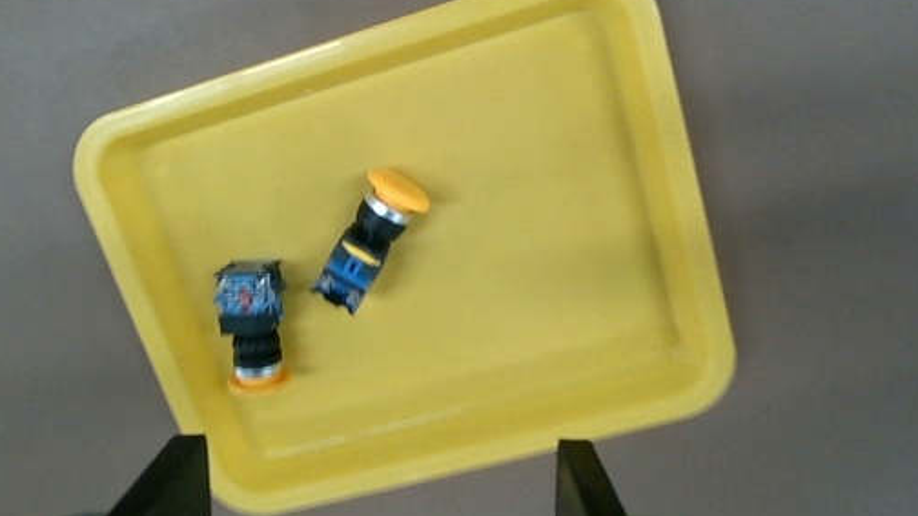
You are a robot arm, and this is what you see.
### wrist cam: the orange-yellow cap at 392,186 above or below the jaws' center line, how far
Tell me briefly.
A correction of 4.6 cm up.

### how much further forward from the fingertips to the orange-yellow cap at 392,186
Tell me briefly.
22.6 cm more.

### How far ahead of your fingertips is the yellow tray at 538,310, counting only the way the gripper faces? Tell me briefly.
Approx. 26.3 cm.

### Lateral shift needed to align the end effector with the yellow tray? Tell me briefly.
7.5 cm right.

